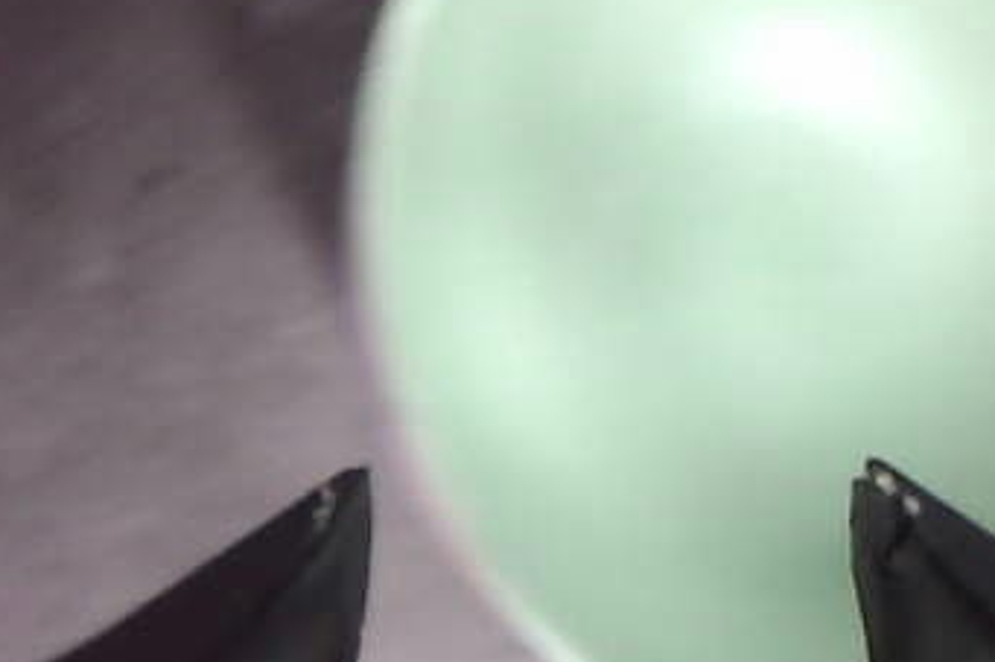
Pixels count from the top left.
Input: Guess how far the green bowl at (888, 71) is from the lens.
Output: Roughly 10 inches.
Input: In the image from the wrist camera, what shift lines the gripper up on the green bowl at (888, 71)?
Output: Right: 2 inches; up: 1 inch.
